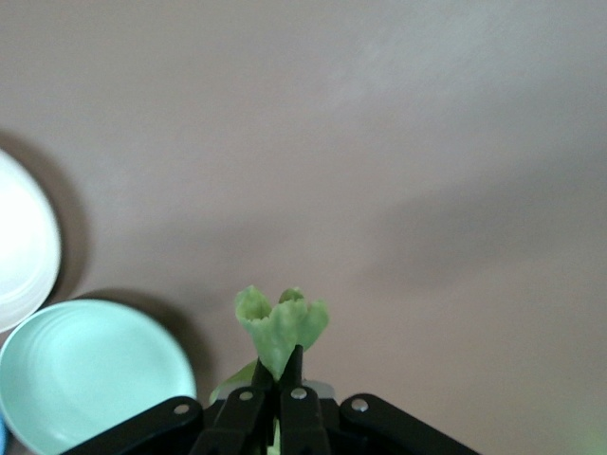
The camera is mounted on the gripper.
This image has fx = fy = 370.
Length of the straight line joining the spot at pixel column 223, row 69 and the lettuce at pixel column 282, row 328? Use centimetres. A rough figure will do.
approximately 26 cm
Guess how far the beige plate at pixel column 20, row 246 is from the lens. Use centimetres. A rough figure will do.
approximately 34 cm
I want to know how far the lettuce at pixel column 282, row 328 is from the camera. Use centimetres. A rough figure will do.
approximately 15 cm
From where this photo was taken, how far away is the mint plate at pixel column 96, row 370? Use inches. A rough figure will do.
approximately 15 in
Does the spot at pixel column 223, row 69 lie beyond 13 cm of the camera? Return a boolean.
true
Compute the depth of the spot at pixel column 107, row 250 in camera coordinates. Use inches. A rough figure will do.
approximately 14 in
